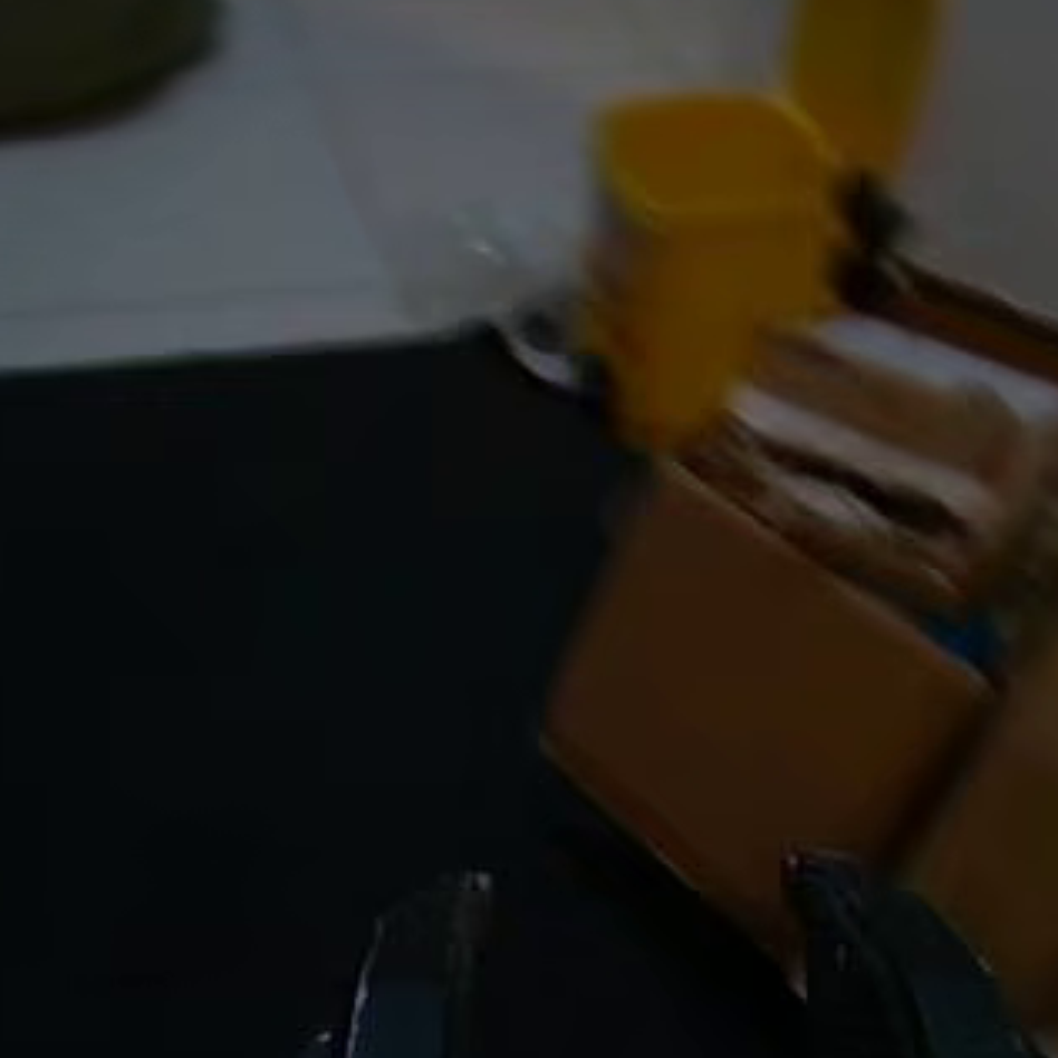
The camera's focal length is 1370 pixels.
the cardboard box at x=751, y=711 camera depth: 84 centimeters.
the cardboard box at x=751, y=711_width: 24 centimeters.
